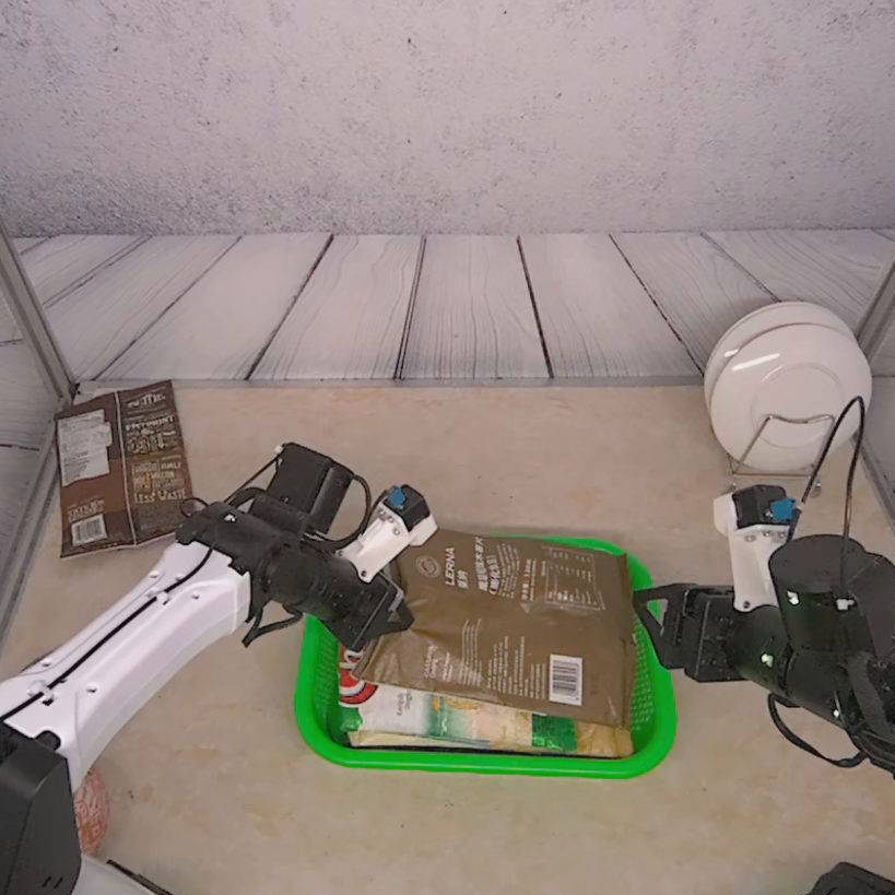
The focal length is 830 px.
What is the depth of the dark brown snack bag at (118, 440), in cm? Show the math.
Physical span: about 16.8 cm
Opposite edges: (56, 452), (180, 429)
Apparent span = sqrt((180 - 56)^2 + (452 - 429)^2) = 126 px
Depth = focal length * physical span / apparent span = 830 * 16.8 / 126 = 110.7 cm
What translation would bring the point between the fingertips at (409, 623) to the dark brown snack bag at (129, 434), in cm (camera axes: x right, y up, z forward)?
-39.2, 19.0, 34.0
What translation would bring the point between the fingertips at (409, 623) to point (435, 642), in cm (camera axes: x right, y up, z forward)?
2.6, -1.7, -0.4
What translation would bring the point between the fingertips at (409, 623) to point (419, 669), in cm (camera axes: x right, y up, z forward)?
1.0, -4.4, -0.4
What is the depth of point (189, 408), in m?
1.212
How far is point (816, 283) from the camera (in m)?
1.140
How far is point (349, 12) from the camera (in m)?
0.874
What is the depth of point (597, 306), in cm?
116.2
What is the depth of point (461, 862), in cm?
81.2
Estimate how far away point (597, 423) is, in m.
1.194
